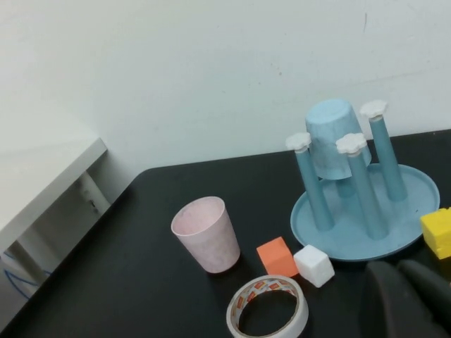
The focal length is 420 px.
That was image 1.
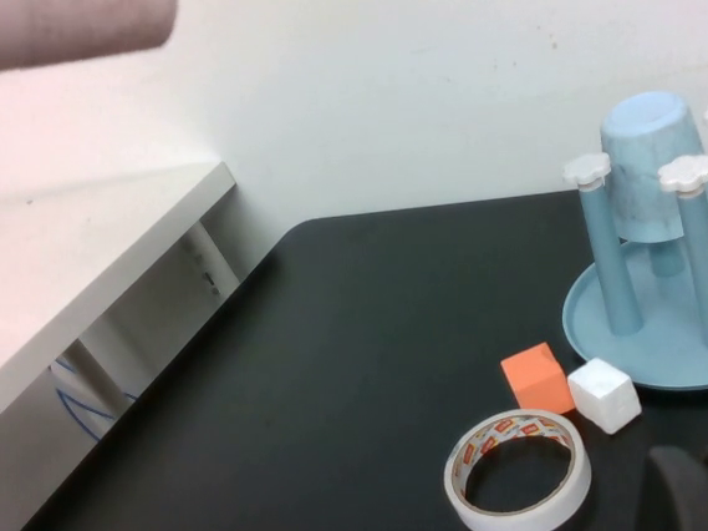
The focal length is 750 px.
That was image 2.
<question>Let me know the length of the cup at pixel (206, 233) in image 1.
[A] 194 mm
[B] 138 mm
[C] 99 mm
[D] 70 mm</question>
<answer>[C] 99 mm</answer>
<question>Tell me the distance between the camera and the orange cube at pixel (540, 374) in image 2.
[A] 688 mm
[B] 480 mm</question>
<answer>[B] 480 mm</answer>
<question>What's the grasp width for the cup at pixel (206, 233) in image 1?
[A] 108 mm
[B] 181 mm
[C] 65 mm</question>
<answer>[C] 65 mm</answer>
